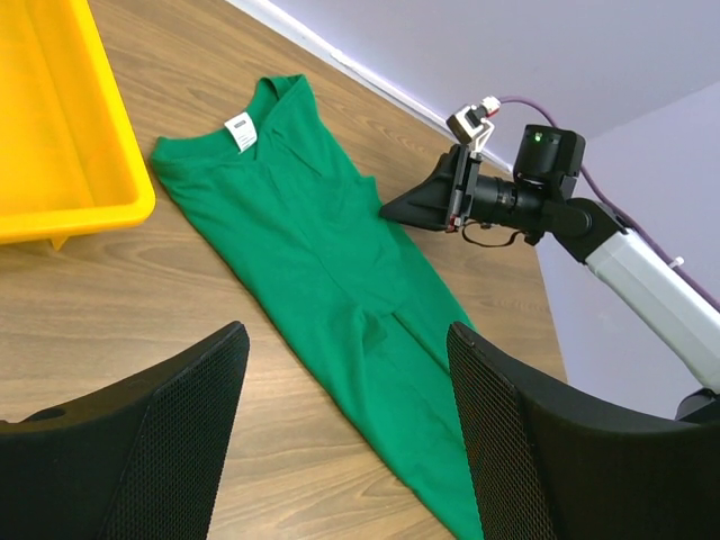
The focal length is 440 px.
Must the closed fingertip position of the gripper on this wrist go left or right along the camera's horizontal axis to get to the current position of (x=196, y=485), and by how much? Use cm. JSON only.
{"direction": "left", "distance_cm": 3.5}

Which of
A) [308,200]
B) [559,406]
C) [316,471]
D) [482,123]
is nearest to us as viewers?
[559,406]

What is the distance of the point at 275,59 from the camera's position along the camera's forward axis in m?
0.506

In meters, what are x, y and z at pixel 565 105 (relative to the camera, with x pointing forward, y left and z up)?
(0.808, -0.374, 0.317)

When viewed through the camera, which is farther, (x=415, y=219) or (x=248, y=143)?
(x=415, y=219)

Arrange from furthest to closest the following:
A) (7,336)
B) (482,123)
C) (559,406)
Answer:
(482,123) → (7,336) → (559,406)

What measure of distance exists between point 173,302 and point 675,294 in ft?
1.549

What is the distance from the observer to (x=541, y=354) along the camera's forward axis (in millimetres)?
801

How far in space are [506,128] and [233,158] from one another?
623mm

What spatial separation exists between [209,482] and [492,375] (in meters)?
0.077

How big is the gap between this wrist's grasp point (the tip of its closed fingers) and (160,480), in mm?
75

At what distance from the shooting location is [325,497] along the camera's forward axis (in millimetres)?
387

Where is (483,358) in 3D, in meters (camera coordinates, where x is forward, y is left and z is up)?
(0.108, -0.030, -0.020)

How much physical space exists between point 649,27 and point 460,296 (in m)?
0.494

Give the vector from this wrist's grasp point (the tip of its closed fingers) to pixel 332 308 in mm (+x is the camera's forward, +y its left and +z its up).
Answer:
(300, 26, -17)

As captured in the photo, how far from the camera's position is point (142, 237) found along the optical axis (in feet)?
1.102

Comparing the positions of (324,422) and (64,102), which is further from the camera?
(324,422)

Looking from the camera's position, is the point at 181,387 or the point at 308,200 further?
the point at 308,200

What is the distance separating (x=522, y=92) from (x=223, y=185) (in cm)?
59.4

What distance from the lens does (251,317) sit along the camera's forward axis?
15.18 inches

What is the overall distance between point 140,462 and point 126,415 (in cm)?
1.1

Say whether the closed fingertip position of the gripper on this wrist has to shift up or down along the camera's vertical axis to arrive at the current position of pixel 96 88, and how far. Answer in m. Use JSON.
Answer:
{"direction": "up", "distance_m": 0.138}

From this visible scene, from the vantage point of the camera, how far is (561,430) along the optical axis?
6.5cm

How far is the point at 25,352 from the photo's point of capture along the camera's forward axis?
0.264 m

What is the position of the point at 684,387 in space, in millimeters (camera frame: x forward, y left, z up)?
(747, -551, -191)

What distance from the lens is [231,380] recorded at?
132 millimetres

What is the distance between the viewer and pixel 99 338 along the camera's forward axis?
29.5cm
